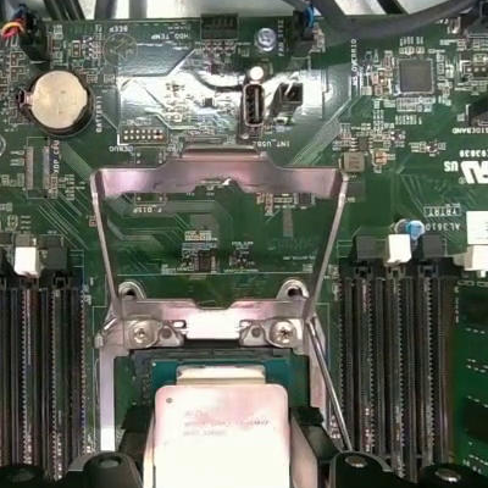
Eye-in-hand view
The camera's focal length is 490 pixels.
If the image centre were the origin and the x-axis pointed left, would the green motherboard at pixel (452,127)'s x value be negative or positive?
Negative.
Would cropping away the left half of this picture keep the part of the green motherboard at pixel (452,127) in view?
Yes.
